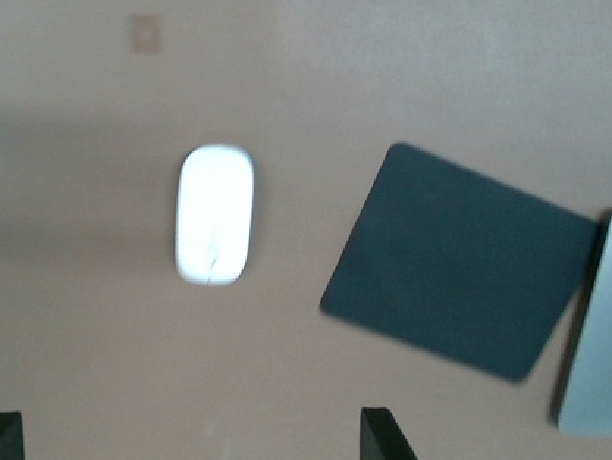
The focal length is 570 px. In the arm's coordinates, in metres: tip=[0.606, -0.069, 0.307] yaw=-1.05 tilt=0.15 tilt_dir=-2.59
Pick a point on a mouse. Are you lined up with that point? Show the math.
Mouse: at (217, 175)
Spot straight below the gripper: (215, 191)
Gap right in the image ≈ 0.003 m
Gap up in the image ≈ 0.012 m
Image right, in the arm's axes = (cos(yaw), sin(yaw)) = (cos(-1.05), sin(-1.05)) = (0.498, -0.867)
Image up, in the arm's axes = (-sin(yaw), cos(yaw)) = (0.867, 0.498)
Move = gap right * image right + gap up * image up = 0.003 * (0.498, -0.867) + 0.012 * (0.867, 0.498) = (0.012, 0.003) m
Goal = tip + move = (0.606, -0.069) + (0.012, 0.003) = (0.618, -0.066) m
Length of the move = sqrt(0.012^2 + 0.003^2) = 0.012 m
Lined up (within 0.02 m)? 0.012 < 0.02, so yes
